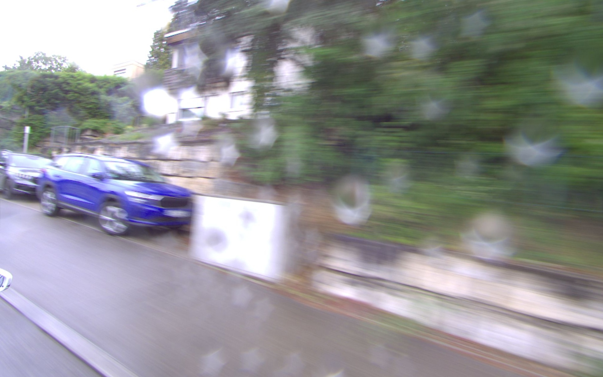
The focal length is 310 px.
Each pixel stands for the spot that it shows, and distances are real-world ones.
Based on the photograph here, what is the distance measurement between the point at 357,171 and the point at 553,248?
3.28m

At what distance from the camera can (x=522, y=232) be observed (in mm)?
4118

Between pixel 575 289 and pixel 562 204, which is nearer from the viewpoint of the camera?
pixel 575 289

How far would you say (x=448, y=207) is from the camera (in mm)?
4449

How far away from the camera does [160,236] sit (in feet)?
23.2

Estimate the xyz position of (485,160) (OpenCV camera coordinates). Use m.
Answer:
(3.14, -0.60, 5.33)

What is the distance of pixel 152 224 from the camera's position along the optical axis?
21.1ft

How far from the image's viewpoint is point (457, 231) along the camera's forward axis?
4334 mm

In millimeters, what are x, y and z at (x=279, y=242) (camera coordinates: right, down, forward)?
(-338, 641, 4572)

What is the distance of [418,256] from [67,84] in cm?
1905

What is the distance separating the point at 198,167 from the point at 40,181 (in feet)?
13.0

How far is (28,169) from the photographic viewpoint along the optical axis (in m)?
10.4

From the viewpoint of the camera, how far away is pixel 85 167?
7456 millimetres

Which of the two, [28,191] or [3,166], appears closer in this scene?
[28,191]

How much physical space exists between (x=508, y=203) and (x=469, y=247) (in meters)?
1.07

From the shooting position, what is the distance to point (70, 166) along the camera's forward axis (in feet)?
25.6

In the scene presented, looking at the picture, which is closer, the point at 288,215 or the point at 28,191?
the point at 288,215

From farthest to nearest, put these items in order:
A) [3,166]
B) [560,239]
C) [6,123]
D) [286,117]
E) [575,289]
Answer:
[6,123], [3,166], [286,117], [560,239], [575,289]

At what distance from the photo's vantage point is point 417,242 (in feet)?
12.9

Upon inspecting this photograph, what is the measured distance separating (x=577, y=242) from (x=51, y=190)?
34.5 feet

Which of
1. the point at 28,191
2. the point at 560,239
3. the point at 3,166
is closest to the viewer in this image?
the point at 560,239

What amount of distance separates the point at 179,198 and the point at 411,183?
4.95m

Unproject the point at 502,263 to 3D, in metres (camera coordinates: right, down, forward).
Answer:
(2.35, 0.75, 3.65)
